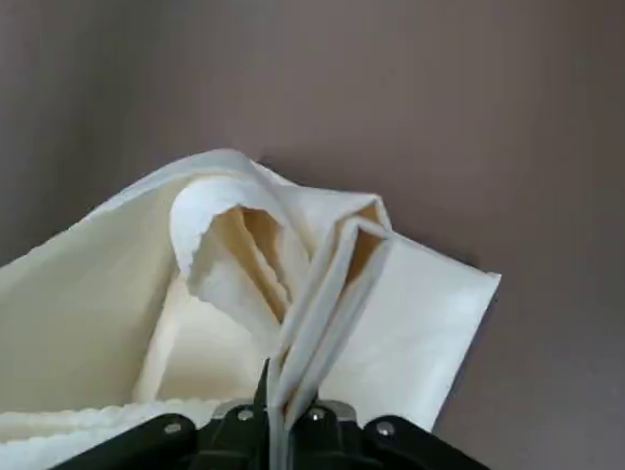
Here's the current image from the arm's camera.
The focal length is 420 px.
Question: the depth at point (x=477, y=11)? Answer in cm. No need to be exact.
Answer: ~27 centimetres

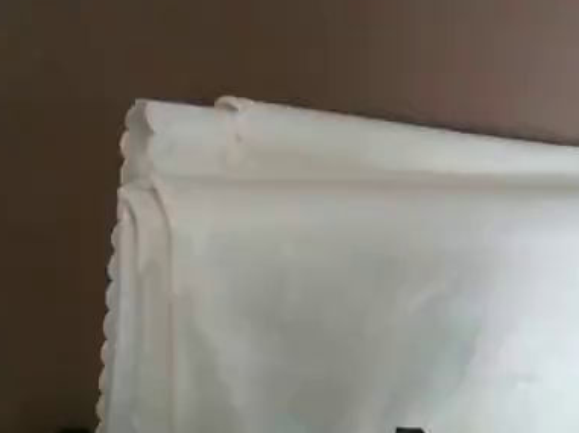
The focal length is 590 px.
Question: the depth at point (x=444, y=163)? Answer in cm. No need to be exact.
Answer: ~17 centimetres

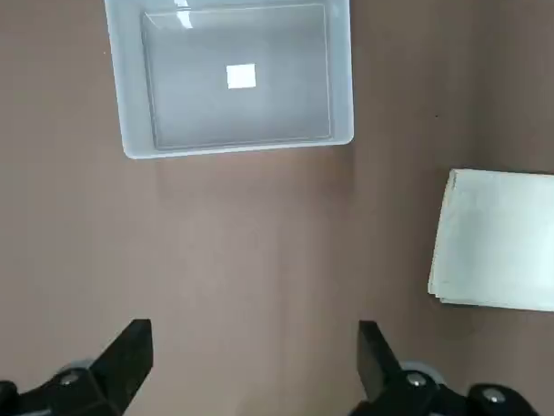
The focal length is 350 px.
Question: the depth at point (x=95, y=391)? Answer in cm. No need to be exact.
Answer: ~9 centimetres

